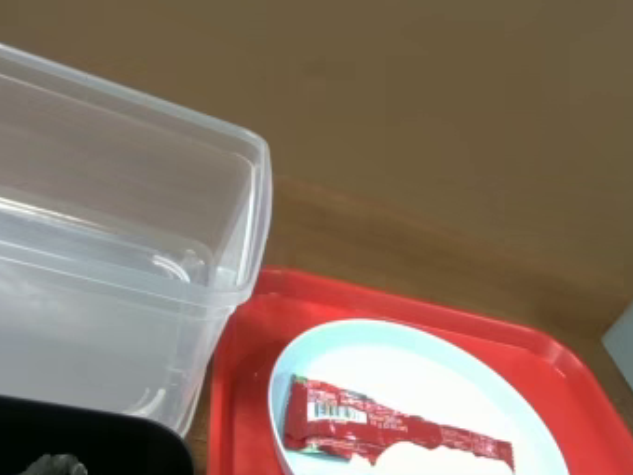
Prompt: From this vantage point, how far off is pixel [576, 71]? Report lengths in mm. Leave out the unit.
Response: 551

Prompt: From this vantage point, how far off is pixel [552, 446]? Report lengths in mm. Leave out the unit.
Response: 351

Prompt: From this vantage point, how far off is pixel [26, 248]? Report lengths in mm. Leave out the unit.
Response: 216

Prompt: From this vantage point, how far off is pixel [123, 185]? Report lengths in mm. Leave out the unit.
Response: 398

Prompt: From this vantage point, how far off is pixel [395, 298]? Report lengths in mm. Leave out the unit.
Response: 449

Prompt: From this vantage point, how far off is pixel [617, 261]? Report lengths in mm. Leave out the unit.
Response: 650

